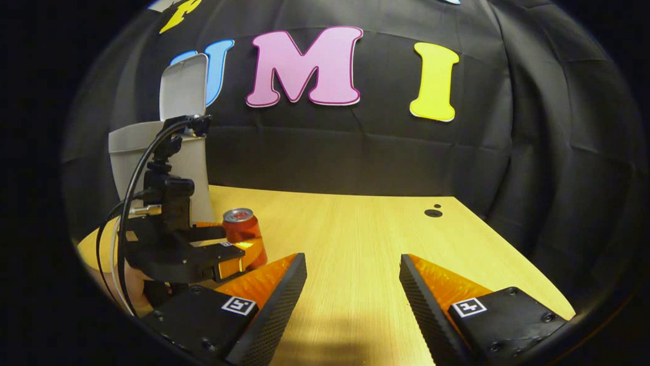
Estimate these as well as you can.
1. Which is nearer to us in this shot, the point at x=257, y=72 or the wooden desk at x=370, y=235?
wooden desk at x=370, y=235
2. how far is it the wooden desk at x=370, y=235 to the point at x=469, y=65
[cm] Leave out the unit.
69
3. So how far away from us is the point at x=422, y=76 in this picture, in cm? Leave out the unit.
45
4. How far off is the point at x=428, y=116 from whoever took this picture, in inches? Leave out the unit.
20
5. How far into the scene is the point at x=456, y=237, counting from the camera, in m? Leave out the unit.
0.37
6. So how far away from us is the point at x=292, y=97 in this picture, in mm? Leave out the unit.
518
